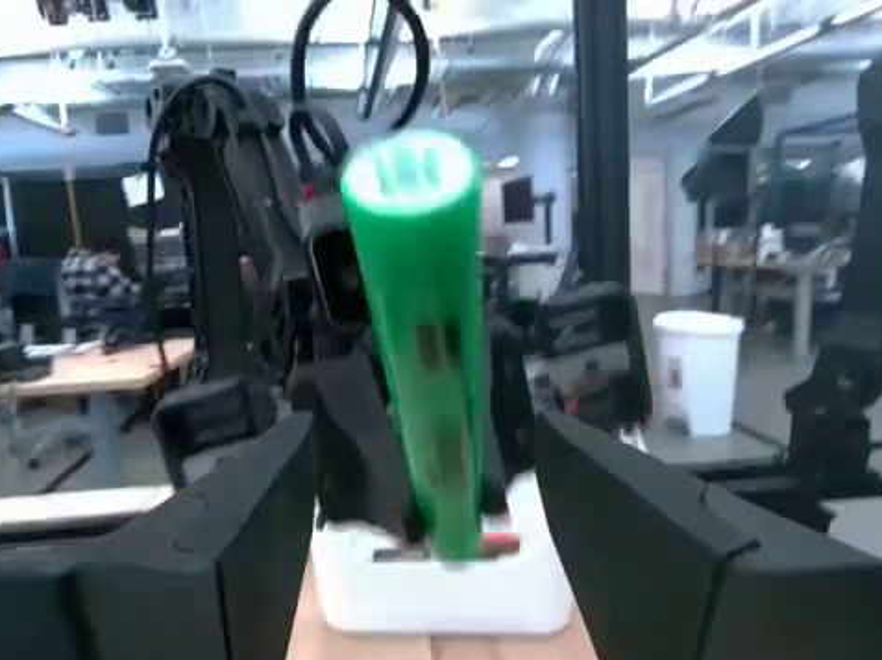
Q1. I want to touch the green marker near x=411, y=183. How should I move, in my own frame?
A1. left by 6 millimeters, up by 48 millimeters and back by 20 millimeters

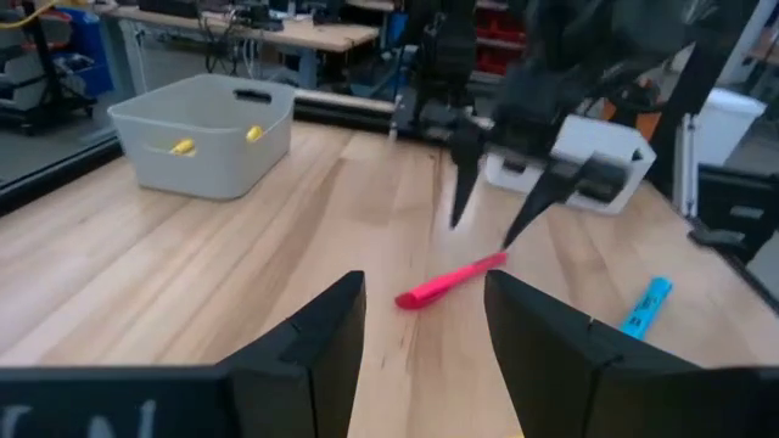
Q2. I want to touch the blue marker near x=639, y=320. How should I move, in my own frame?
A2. right by 188 millimeters, down by 126 millimeters and forward by 173 millimeters

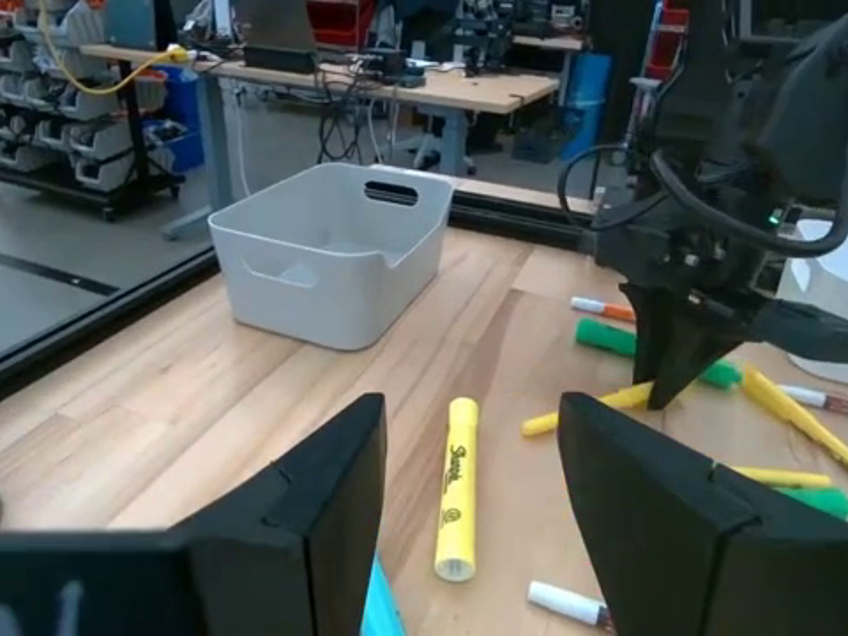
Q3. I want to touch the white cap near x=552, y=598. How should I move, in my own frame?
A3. right by 46 millimeters, down by 147 millimeters and forward by 101 millimeters

